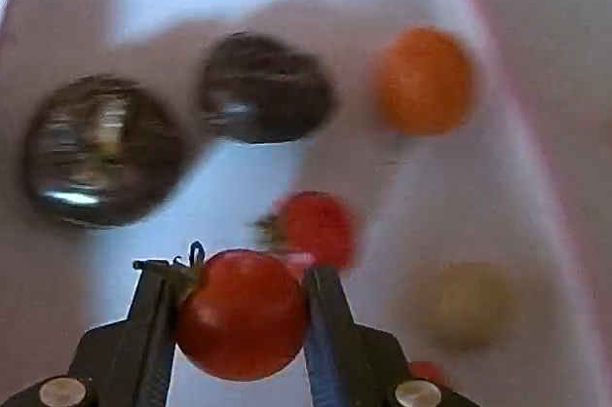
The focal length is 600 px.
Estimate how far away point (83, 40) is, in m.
0.213
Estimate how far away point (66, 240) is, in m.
0.165
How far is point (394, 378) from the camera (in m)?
0.081
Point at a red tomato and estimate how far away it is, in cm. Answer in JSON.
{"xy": [243, 314], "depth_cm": 10.2}
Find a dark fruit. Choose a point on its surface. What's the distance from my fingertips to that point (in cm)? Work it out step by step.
Where the fingertips would meet: pixel (235, 277), depth ≈ 13.1 cm
Dark fruit: pixel (259, 90), depth ≈ 18.4 cm
Ahead = object depth - fingertip depth = 18.4 - 13.1 = 5.3 cm
Right of the fingertips ≈ 0.7 cm
Down from the fingertips ≈ -4.4 cm
Total distance = sqrt(ahead^2 + right^2 + down^2) = sqrt(5.3^2 + 0.7^2 + (-4.4)^2) = 6.9 cm
